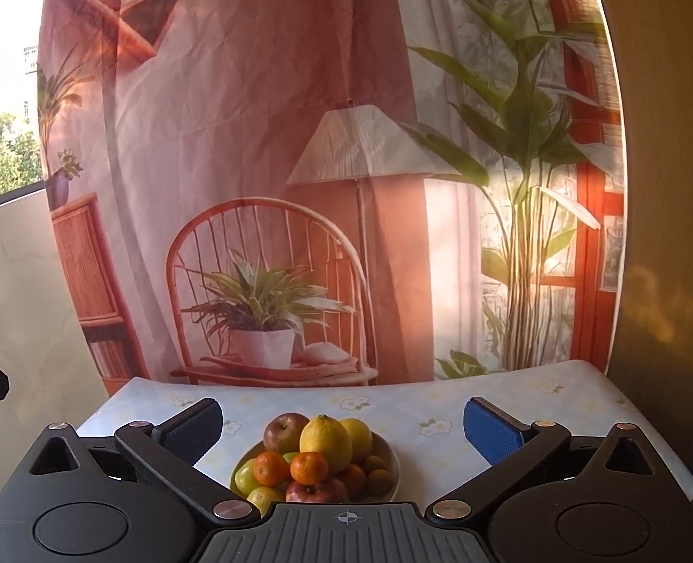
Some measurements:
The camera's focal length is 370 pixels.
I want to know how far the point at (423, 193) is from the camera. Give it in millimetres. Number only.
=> 588
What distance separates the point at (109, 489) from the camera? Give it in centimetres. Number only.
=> 5.2
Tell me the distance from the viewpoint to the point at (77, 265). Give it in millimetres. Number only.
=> 702
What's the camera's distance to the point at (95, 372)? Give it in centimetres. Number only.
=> 92.4
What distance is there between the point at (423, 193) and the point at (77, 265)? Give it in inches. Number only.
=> 30.0
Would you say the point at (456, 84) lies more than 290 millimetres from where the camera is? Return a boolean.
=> true
